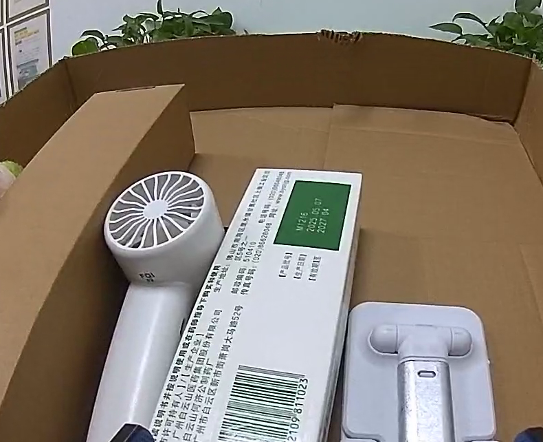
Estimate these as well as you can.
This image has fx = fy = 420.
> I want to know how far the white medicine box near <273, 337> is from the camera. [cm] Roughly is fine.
15
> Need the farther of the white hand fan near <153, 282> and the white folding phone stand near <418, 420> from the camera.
white hand fan
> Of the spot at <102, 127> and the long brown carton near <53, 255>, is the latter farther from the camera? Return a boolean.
False
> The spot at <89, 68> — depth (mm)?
379
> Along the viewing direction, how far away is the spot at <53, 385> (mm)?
142
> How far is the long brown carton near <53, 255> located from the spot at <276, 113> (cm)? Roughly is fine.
25
